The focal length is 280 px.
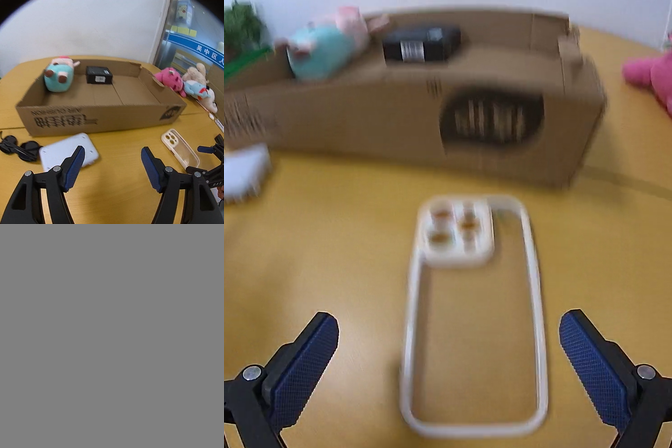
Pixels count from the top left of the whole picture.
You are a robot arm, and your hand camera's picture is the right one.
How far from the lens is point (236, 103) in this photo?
21.1 cm

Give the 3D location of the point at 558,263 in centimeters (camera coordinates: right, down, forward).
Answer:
(7.2, 2.5, 17.1)

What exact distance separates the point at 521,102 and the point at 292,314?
200 mm

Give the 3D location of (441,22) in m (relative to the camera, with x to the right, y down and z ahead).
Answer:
(-0.012, -0.354, 0.398)

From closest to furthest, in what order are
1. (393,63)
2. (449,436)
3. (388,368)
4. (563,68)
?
(449,436), (388,368), (563,68), (393,63)

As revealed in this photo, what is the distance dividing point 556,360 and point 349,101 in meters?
0.222

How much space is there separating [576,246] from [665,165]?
0.558 feet

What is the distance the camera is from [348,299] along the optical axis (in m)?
0.164

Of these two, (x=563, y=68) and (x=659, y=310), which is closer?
(x=659, y=310)

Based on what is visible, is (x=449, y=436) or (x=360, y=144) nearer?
(x=449, y=436)

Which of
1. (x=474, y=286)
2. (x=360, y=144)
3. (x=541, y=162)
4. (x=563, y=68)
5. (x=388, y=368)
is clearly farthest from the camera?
(x=563, y=68)

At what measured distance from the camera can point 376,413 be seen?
12.1cm

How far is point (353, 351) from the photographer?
14.4cm

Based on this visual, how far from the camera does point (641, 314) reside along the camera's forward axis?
0.467 ft

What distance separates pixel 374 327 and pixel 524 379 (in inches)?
3.57

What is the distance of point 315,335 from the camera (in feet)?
0.284

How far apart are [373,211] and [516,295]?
12.0cm

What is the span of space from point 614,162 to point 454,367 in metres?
0.227

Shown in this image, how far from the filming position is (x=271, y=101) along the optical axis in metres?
0.201

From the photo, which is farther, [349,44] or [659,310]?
[349,44]

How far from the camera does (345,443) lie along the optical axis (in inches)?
4.28

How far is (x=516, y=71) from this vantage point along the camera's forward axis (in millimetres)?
338

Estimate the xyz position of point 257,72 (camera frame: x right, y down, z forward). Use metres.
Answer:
(-0.287, -0.232, 0.301)
